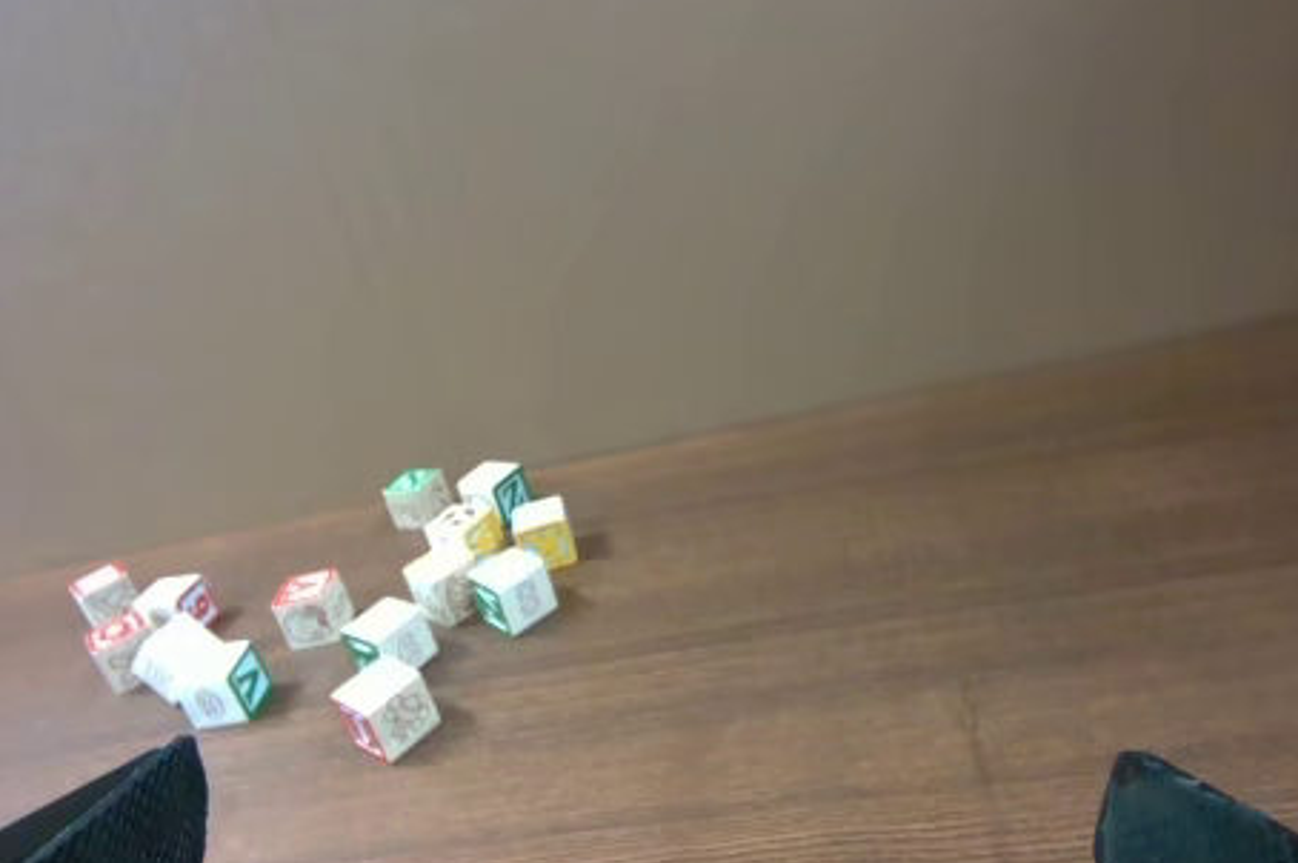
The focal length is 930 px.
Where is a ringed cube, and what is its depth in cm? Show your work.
Pixel: (313, 610)
Opposite edges: (298, 577), (330, 641)
Size in the image = sqrt((330 - 298)**2 + (641 - 577)**2) = 72 px
Actual size ~ 3.9 cm
Depth = focal length * actual size / size in the image = 930 * 3.9 / 72 = 50.4 cm
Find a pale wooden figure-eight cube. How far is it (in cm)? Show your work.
Pixel: (510, 581)
Opposite edges: (495, 556), (531, 627)
Size in the image = sqrt((531 - 495)**2 + (627 - 556)**2) = 80 px
Actual size ~ 4.0 cm
Depth = focal length * actual size / size in the image = 930 * 4.0 / 80 = 46.5 cm
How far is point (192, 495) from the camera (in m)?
0.674
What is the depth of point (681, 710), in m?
0.387
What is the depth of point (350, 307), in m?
0.608
